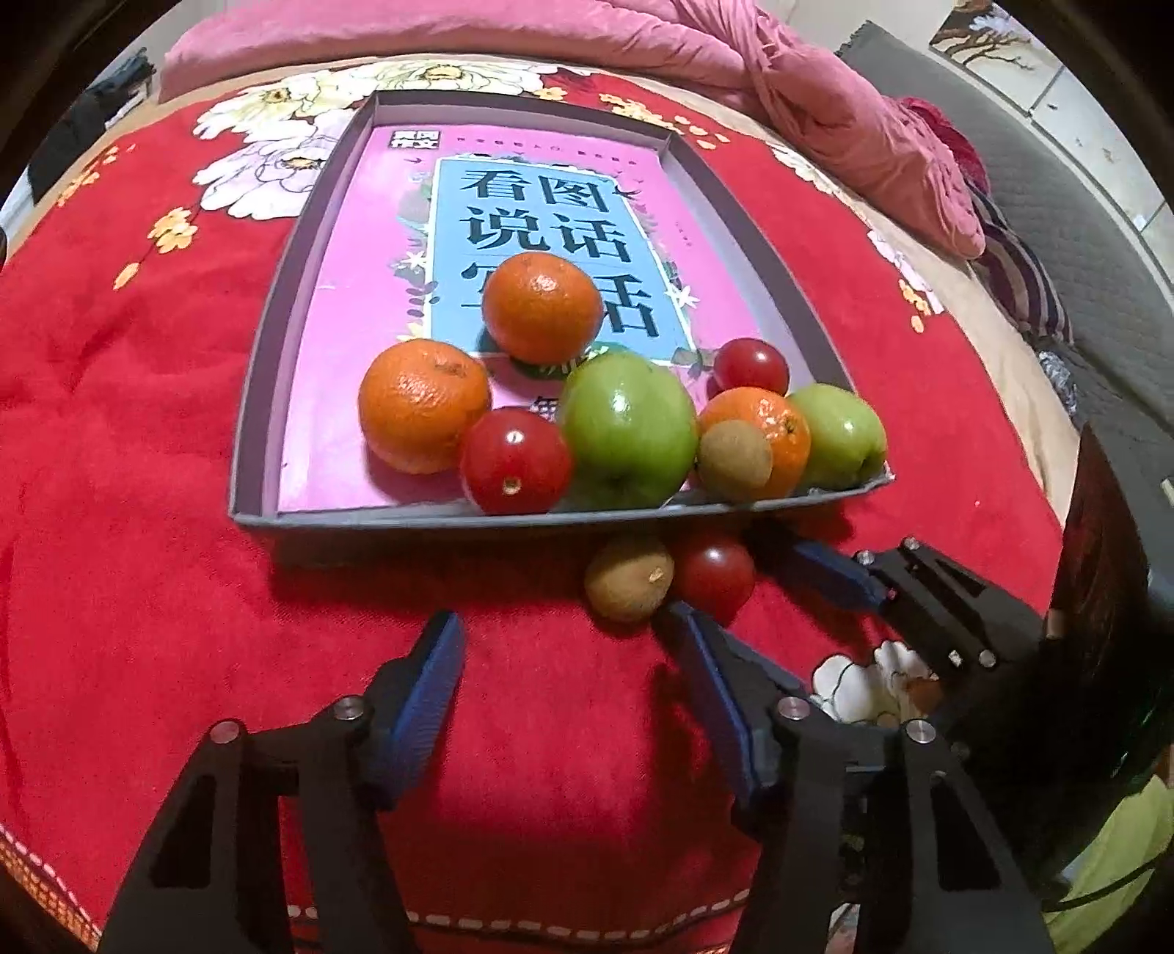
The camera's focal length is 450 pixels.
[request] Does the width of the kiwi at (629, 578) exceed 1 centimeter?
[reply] yes
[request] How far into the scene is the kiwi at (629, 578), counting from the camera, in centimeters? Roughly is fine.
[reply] 13
